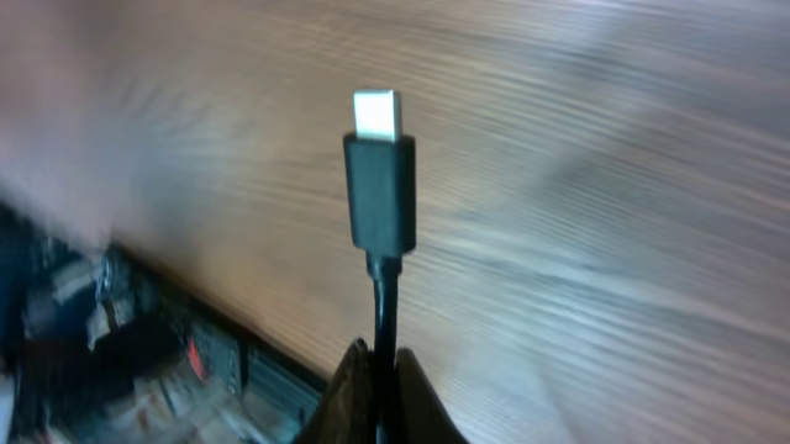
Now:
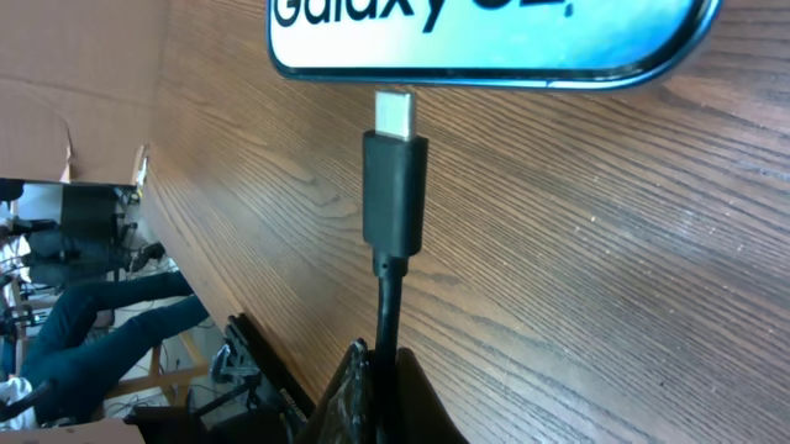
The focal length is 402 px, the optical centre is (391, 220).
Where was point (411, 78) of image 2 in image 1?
moved
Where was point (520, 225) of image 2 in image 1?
[279, 43]
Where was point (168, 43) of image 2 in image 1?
out of view
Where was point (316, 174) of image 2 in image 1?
[109, 55]
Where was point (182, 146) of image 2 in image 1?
out of view
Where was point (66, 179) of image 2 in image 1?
out of view
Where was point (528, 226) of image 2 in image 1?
[286, 41]
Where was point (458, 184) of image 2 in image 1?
[221, 19]
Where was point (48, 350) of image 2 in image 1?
out of view
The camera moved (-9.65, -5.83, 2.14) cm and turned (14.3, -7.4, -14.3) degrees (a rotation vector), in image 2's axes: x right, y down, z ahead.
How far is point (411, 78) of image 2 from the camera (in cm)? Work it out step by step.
In image 1: it moved, so can't triangulate
Depth ≈ 6.3 cm
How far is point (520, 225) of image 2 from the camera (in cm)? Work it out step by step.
In image 1: (279, 43)
Lens distortion: small
Corrected for the turn = (279, 43) rotated by (-14.3, 7.4, 14.3) degrees = (370, 141)
Shift in x = 370 − 520 = -150 px
Pixels from centre = 370 − 391 = -21 px
Depth = (focal length × move right − pixels from centre × move ahead) ÷ shift = (402 × (-9.65) − (-21) × 2.14) ÷ (-150) = (-3879.3 − (-44.94)) ÷ (-150) = -3834.36 ÷ (-150) = 25.6 cm
